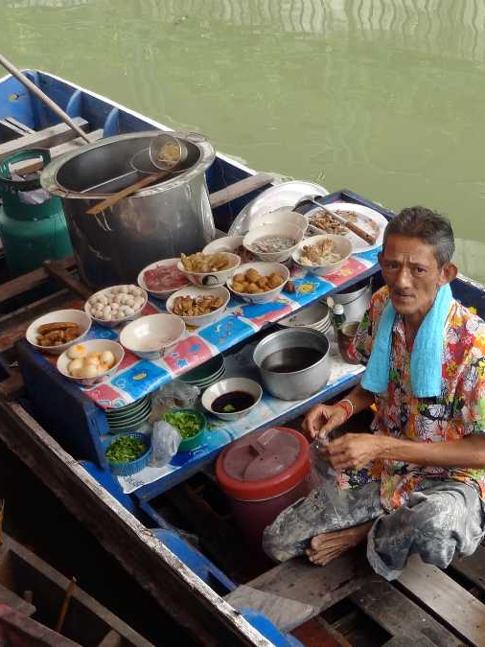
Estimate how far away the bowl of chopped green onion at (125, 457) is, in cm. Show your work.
Opposite edges: (105, 453), (150, 453)
Actual size ≈ 21.2 cm
Size in pixels = 150 − 105 = 45 px
Focal length ≈ 890 px
Distance from the camera = focal length × actual size ÷ size in pixels = 890 × 21.2 ÷ 45 = 419.3 cm
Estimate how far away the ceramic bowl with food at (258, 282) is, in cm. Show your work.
Opposite edges: (228, 280), (286, 284)
Actual size ≈ 28.4 cm
Size in pixels = √((286 − 228)² + (284 − 280)²) = 58 px
Distance from the camera = focal length × actual size ÷ size in pixels = 890 × 28.4 ÷ 58 = 435.8 cm
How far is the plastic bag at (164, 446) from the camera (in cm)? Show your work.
Opposite edges: (164, 420), (163, 466)
Actual size ≈ 21.4 cm
Size in pixels = √((164 − 163)² + (466 − 420)²) = 46 px
Distance from the camera = focal length × actual size ÷ size in pixels = 890 × 21.4 ÷ 46 = 414.0 cm
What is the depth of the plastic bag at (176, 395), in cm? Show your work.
Opposite edges: (153, 394), (200, 394)
Actual size ≈ 24.1 cm
Size in pixels = 200 − 153 = 47 px
Distance from the camera = focal length × actual size ÷ size in pixels = 890 × 24.1 ÷ 47 = 456.4 cm
